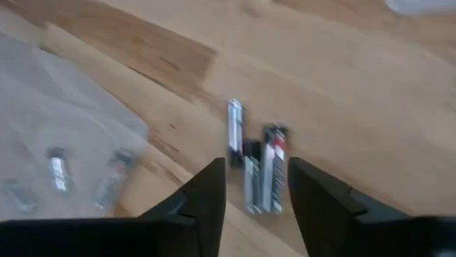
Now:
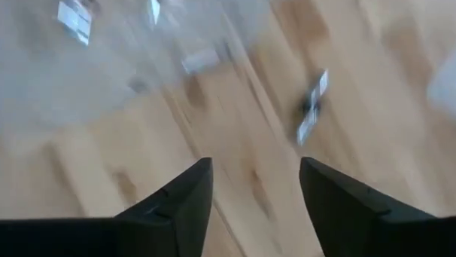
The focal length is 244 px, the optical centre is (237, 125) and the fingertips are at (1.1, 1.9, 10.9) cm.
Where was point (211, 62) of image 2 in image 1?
[119, 181]
